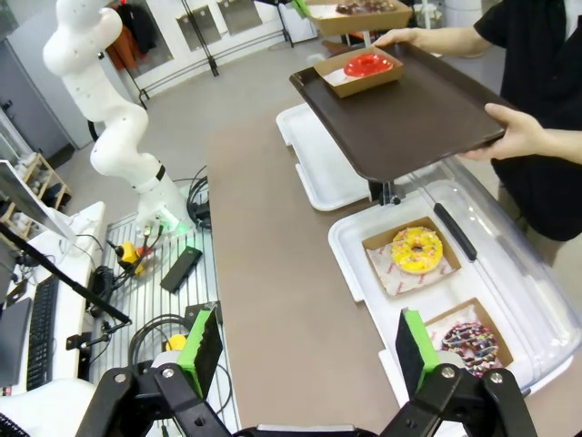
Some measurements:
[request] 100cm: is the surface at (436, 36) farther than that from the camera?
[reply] no
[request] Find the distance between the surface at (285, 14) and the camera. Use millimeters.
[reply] roughly 3253mm
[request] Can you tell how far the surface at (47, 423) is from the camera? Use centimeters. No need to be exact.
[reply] roughly 50cm
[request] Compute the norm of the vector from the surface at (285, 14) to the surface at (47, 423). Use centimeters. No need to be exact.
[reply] roughly 402cm
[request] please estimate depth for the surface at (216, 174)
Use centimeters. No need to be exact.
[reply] roughly 92cm
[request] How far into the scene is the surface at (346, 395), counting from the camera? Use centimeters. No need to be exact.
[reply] roughly 47cm
